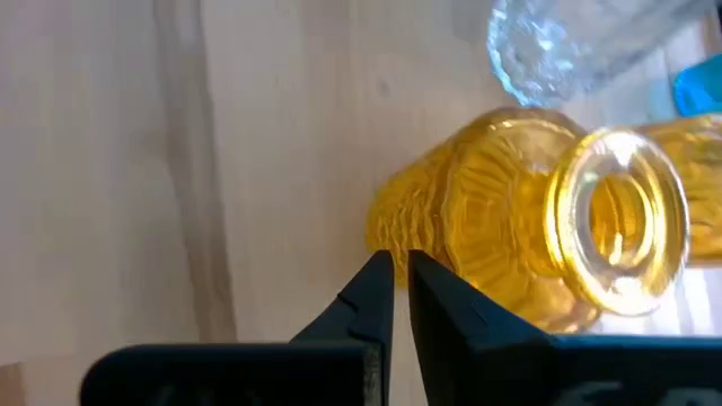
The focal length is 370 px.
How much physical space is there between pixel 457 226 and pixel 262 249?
3.26 inches

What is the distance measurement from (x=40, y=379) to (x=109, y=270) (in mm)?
51

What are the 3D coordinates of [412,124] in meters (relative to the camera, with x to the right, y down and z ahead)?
(0.022, -0.040, 0.183)

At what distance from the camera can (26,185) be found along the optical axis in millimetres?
162

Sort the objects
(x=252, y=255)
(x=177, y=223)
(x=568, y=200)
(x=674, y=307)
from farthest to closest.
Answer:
(x=674, y=307), (x=177, y=223), (x=252, y=255), (x=568, y=200)

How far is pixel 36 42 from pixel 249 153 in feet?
0.388

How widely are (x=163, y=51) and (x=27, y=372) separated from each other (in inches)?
6.30

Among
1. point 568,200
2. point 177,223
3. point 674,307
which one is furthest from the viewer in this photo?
point 674,307

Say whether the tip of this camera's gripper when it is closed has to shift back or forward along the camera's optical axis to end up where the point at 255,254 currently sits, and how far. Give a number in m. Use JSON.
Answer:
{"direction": "forward", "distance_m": 0.043}

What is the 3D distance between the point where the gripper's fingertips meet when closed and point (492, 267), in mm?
28

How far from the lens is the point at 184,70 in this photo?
0.190 m

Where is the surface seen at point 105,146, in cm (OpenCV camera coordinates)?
(-12.7, -2.8, 17.5)

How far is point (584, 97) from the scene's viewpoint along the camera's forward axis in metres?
0.292

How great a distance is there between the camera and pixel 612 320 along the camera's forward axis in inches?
10.83

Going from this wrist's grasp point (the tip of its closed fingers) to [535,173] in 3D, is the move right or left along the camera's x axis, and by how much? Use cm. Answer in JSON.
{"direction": "right", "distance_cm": 4.0}

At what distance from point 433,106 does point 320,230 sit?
0.087 m

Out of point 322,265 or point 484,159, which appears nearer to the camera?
point 484,159

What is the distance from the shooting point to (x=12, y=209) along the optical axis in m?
0.160

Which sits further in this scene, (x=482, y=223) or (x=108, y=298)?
(x=108, y=298)

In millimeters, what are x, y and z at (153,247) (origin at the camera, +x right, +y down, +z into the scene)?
(-105, 22, 178)

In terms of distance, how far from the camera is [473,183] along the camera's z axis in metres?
0.116

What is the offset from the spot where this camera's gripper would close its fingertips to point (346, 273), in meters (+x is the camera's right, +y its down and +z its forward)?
(-0.020, 0.013, 0.056)

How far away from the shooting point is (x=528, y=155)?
0.375 ft

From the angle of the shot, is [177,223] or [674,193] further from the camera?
[177,223]

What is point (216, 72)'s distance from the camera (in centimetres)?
15.3

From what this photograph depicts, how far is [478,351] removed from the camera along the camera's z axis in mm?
55

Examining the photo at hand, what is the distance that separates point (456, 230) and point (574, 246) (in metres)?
0.033
